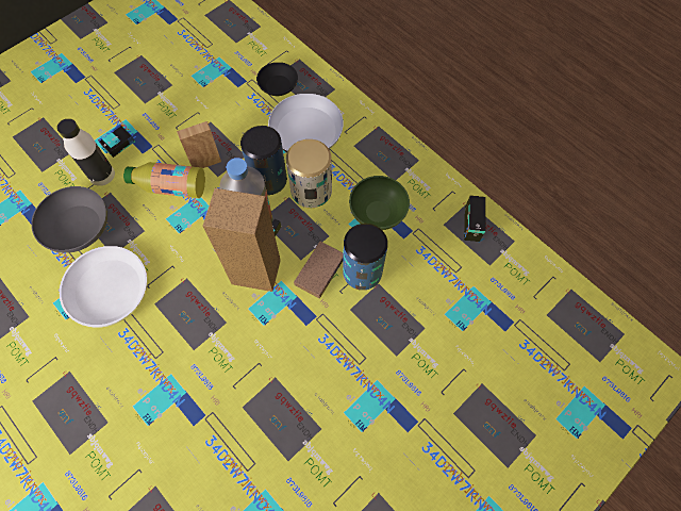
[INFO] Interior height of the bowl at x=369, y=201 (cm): 3.6 cm
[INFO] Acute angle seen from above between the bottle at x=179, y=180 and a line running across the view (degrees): 7°
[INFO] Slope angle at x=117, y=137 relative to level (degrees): 1°
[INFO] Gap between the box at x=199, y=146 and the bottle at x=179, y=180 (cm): 1.0 cm
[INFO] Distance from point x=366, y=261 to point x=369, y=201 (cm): 20.2 cm
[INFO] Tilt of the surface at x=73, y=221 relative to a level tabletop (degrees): 0°
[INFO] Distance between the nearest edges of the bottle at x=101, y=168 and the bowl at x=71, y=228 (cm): 2.5 cm
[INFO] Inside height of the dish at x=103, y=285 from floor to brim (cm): 2.0 cm
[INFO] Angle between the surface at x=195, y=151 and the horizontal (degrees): 90°
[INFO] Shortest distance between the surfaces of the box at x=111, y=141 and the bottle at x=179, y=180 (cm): 6.0 cm
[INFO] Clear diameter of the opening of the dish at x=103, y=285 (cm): 13.4 cm
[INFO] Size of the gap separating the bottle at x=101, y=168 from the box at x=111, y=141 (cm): 1.7 cm
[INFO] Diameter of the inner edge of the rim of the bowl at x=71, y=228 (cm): 11.9 cm
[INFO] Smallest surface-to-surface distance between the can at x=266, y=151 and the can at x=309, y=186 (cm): 1.1 cm
